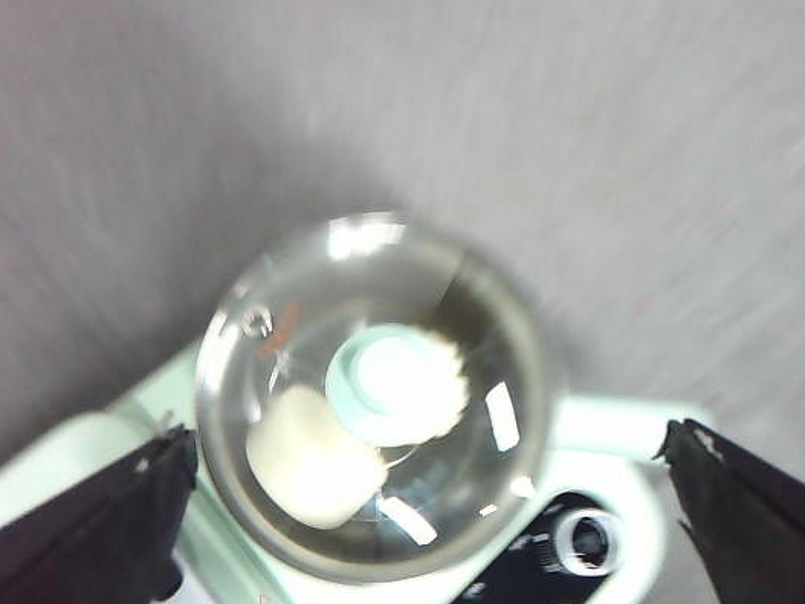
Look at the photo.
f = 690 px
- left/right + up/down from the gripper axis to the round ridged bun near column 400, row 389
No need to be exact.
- Left by 1 centimeter, then down by 6 centimeters
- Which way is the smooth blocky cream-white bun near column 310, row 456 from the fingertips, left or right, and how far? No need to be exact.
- Left by 5 centimeters
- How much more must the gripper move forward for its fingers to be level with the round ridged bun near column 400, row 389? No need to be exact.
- 12 centimeters
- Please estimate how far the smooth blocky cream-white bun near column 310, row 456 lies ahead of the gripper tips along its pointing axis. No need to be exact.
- 15 centimeters
